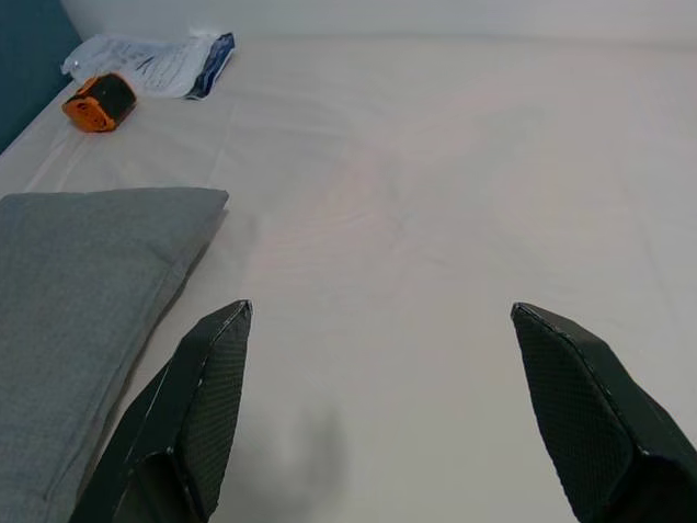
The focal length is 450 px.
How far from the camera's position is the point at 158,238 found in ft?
1.414

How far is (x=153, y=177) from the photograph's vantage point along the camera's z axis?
2.074 feet

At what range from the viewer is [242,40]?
2.775 ft

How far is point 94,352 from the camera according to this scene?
0.353 metres

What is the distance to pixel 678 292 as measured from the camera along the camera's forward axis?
439mm

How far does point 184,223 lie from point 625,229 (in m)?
0.475

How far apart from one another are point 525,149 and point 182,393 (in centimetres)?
59.6

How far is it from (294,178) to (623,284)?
39.5cm

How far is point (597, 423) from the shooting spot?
7.5 cm

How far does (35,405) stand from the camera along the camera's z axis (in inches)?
12.54

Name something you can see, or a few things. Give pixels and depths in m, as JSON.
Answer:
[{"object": "pillow", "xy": [79, 288], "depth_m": 0.377}]

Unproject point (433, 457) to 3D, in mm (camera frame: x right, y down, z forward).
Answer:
(67, 156, 354)

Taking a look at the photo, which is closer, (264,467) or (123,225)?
(264,467)

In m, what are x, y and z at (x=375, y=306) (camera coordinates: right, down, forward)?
(0.027, 0.045, 0.446)

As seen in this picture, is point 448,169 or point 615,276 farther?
point 448,169

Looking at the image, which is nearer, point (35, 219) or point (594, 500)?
point (594, 500)

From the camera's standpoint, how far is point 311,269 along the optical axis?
48.3 cm

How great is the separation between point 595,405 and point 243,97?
755 millimetres
